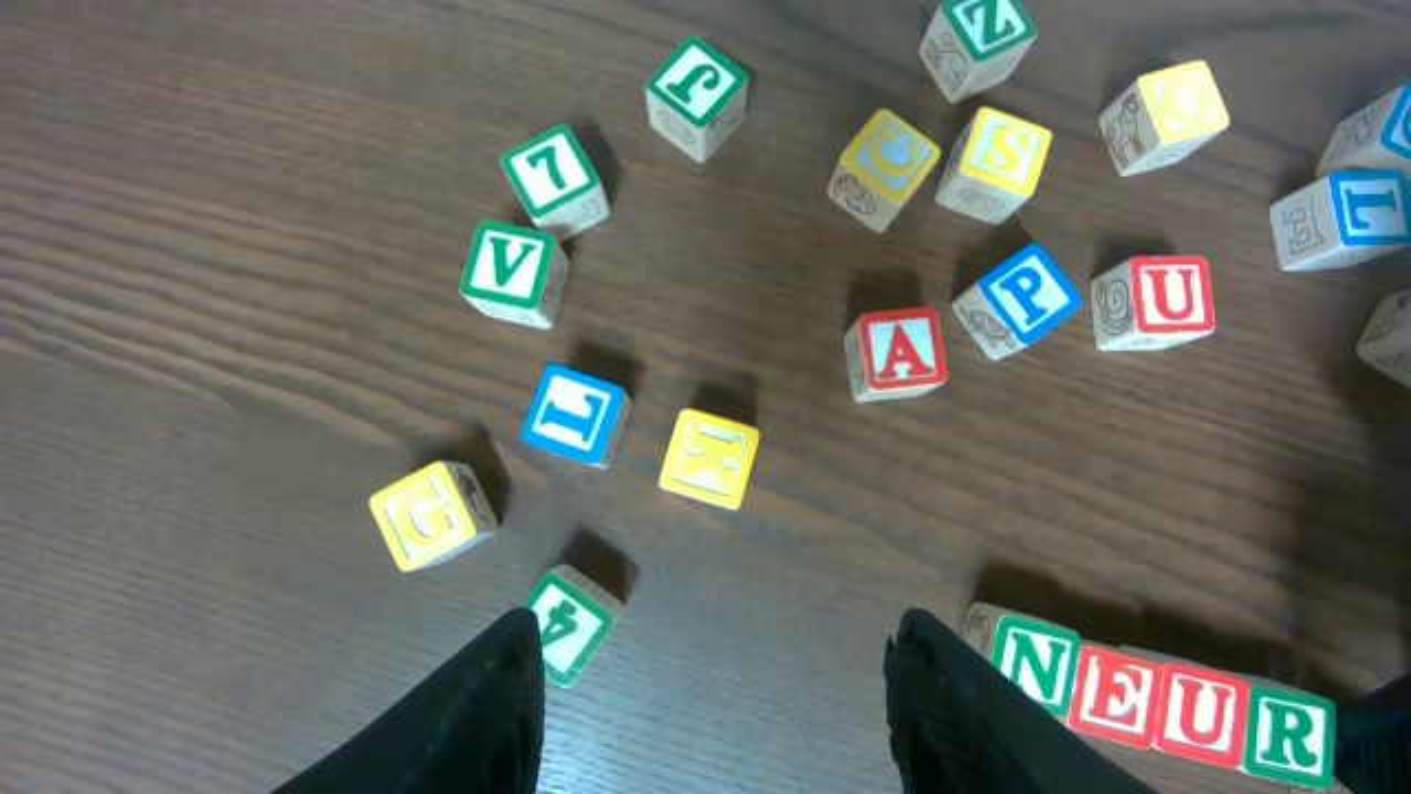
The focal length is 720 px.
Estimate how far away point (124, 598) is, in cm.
27.8
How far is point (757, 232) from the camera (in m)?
0.301
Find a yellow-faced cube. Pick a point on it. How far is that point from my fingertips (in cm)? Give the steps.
Where the fingertips would meet: at (704, 651), depth ~ 9.5 cm
Yellow-faced cube: at (433, 514), depth ~ 25.3 cm
Forward = object depth - fingertip depth = 25.3 - 9.5 = 15.8 cm
Right of the fingertips ~ -9.8 cm
Down from the fingertips ~ 0.8 cm
Total distance = sqrt(forward**2 + right**2 + down**2) = sqrt(15.8**2 + (-9.8)**2 + 0.8**2) = 18.6 cm
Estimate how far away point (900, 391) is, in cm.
26.8
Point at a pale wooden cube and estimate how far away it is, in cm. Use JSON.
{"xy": [1339, 223], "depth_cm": 27.2}
